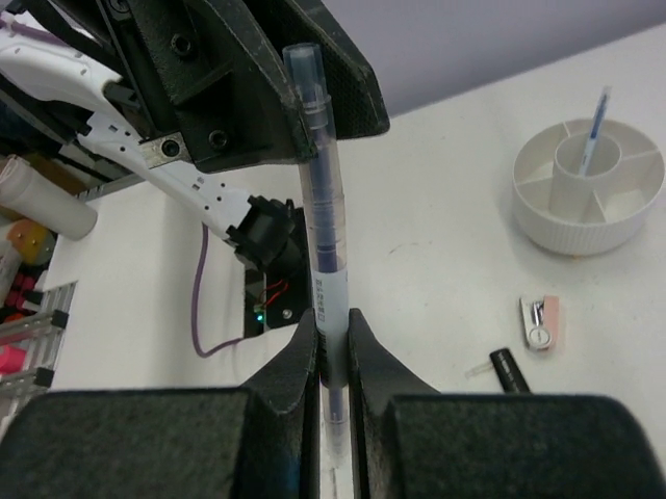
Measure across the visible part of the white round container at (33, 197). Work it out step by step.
True size ≈ 7.9 cm
Edge pixels: (34, 219), (52, 183)
Size in the image = √((52 − 34)² + (219 − 183)²) = 40 px
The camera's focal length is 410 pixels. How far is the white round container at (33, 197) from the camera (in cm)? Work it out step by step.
Depth = focal length × true size / size in the image = 410 × 7.9 / 40 = 81.0 cm
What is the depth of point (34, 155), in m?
1.773
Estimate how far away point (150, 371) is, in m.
0.640
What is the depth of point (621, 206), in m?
0.469
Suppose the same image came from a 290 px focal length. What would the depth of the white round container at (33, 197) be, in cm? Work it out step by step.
Depth = focal length × true size / size in the image = 290 × 7.9 / 40 = 57.3 cm
